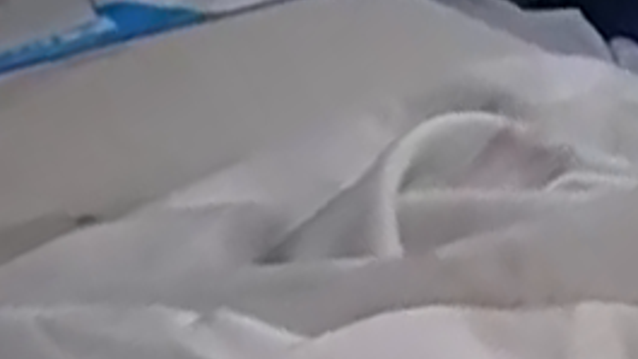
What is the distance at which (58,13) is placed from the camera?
34.44 inches

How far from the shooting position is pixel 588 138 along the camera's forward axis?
0.567 metres

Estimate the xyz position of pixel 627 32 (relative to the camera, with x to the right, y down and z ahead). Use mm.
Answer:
(185, -88, 966)

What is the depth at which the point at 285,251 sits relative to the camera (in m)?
0.511

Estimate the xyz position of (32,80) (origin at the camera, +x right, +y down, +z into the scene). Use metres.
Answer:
(-0.145, -0.050, 0.838)

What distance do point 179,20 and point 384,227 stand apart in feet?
1.369

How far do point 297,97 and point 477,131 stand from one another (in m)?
0.195

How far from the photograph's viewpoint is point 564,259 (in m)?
0.470

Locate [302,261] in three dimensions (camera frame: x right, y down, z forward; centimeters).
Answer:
(-0.5, 2.5, 50.3)

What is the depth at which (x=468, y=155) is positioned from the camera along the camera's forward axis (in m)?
0.542

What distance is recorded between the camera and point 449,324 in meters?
0.451

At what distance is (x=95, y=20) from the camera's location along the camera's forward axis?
89.2 cm

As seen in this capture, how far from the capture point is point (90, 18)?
0.889 metres

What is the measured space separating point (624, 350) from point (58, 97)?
43.8 centimetres

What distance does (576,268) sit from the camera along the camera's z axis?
18.44 inches
